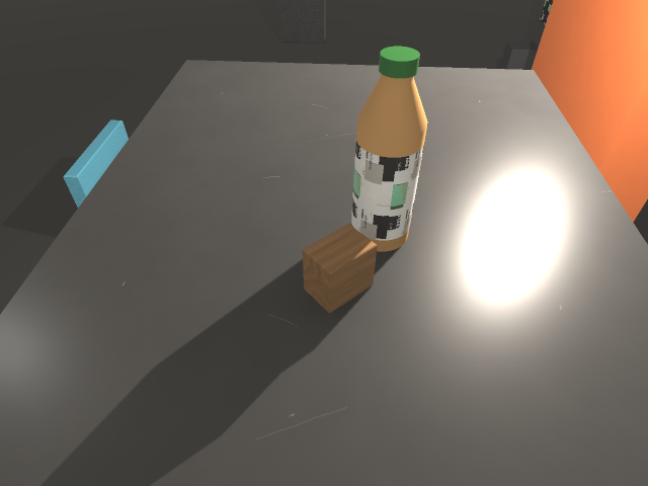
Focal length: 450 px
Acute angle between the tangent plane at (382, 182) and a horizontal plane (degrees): 90
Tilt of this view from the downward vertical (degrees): 47
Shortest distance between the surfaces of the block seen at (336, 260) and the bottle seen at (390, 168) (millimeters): 29
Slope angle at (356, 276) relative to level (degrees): 90
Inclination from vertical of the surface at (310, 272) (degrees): 0
